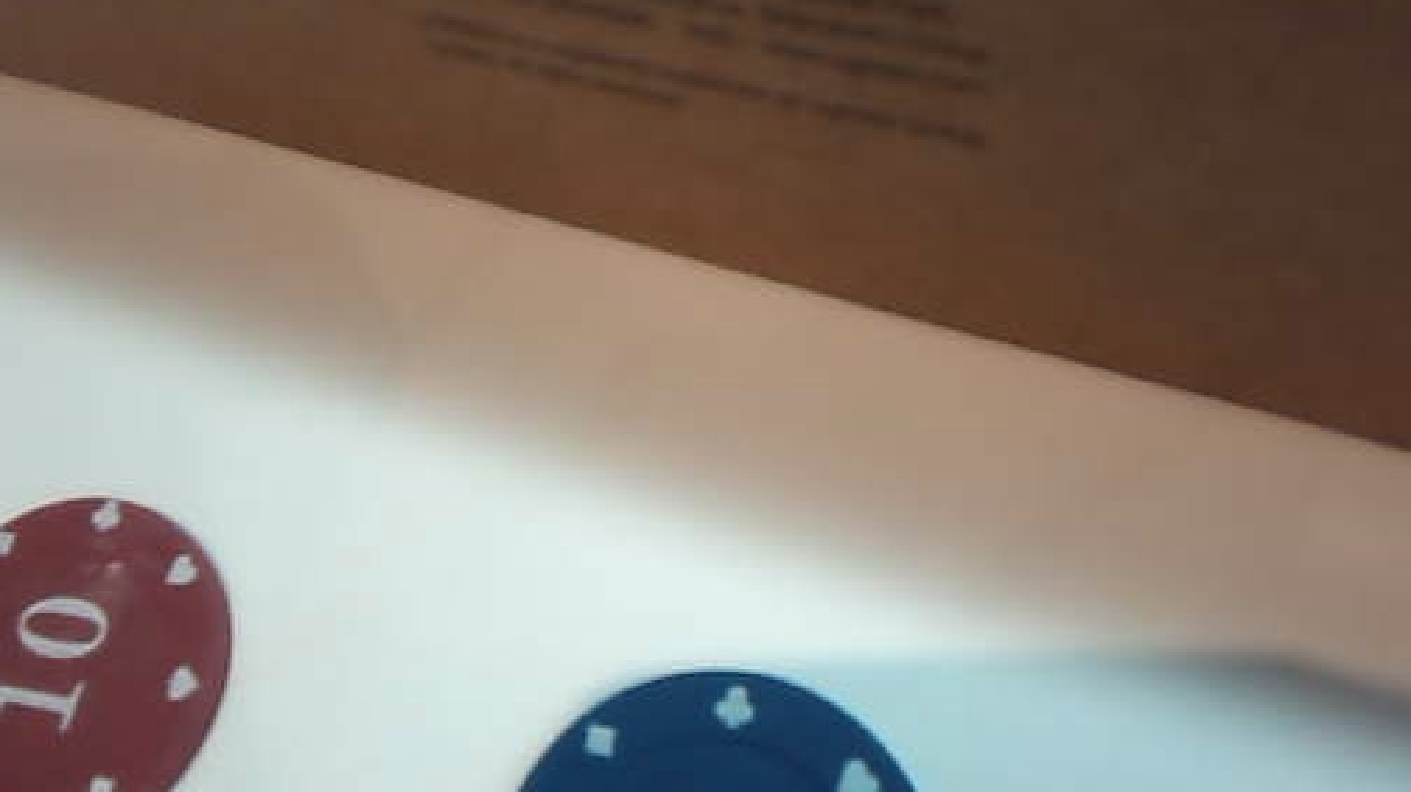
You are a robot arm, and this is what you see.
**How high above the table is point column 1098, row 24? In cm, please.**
4.1 cm

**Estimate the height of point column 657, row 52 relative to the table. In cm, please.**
3.0 cm

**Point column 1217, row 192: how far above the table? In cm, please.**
2.7 cm

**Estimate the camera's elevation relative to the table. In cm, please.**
11.1 cm

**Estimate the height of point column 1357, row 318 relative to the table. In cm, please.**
1.6 cm

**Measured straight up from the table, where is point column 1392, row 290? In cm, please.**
2.1 cm

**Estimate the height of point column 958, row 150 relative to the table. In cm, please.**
2.6 cm

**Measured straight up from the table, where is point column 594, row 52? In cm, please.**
2.8 cm

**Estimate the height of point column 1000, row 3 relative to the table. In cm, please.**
4.1 cm

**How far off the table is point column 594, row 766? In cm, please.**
0.0 cm

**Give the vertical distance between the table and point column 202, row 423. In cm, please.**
0.0 cm

